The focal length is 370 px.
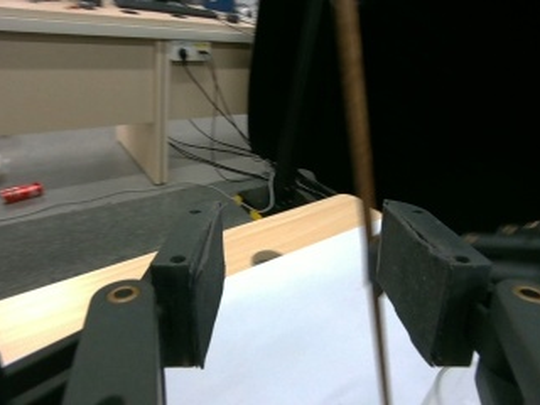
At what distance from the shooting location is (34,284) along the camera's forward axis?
117.9 centimetres

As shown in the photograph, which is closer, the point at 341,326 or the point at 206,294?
the point at 206,294

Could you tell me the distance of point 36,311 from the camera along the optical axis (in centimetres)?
36.0

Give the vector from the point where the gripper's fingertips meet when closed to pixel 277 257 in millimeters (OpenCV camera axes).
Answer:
(-1, 60, 341)

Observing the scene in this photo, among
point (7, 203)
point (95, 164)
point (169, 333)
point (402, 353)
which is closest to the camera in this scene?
point (169, 333)

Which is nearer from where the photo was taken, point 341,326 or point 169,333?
point 169,333

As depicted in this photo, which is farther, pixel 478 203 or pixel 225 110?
pixel 225 110

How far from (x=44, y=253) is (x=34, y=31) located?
0.746m

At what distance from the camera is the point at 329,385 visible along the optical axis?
0.322 m

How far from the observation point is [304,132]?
1541mm

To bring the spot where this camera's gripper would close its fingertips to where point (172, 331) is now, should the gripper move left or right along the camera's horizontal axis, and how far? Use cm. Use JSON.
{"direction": "left", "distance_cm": 3.0}

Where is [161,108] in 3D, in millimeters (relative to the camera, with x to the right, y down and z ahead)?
(-473, -408, 1595)

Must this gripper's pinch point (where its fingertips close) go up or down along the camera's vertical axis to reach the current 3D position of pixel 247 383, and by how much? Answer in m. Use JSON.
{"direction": "down", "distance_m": 0.148}

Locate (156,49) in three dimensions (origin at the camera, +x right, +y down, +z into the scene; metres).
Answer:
(-0.450, -0.605, 1.446)

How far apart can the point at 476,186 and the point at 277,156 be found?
829mm

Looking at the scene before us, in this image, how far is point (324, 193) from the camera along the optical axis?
1755 millimetres

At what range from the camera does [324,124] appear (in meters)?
1.491

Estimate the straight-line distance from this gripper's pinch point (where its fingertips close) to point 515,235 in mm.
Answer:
126

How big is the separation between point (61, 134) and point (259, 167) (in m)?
1.151

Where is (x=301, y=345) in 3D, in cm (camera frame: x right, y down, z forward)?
(3.0, 13.8, 35.4)

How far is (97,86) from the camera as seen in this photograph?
140.3 centimetres

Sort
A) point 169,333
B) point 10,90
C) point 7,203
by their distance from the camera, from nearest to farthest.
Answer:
point 169,333, point 10,90, point 7,203

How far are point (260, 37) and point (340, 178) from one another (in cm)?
65.1

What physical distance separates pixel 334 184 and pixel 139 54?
0.957m

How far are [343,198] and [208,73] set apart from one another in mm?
1178

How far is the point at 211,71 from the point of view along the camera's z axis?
1.594m

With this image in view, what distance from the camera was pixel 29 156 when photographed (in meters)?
1.845
